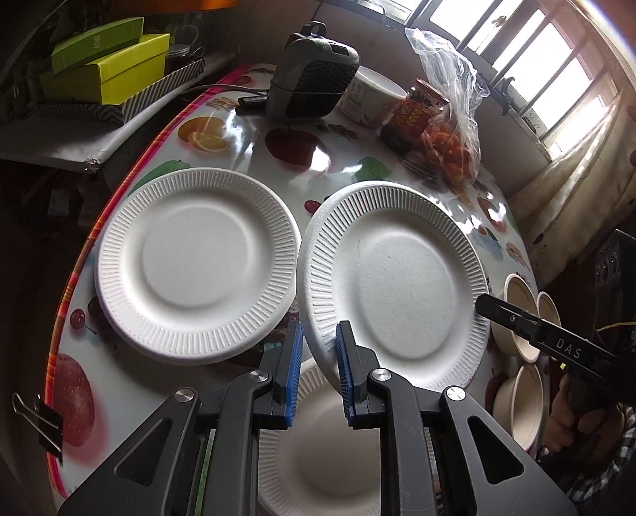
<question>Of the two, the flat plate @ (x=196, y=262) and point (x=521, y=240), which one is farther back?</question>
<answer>point (x=521, y=240)</answer>
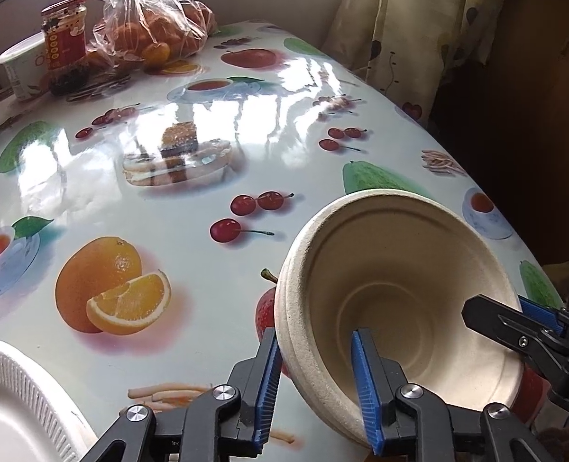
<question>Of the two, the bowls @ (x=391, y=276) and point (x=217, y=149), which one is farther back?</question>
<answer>point (x=217, y=149)</answer>
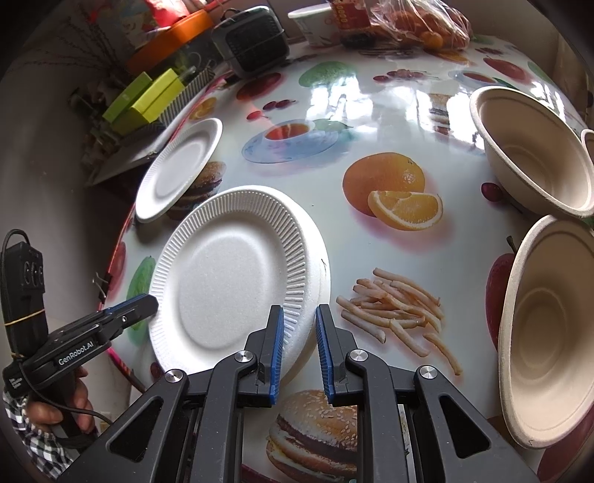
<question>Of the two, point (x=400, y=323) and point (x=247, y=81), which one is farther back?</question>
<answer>point (x=247, y=81)</answer>
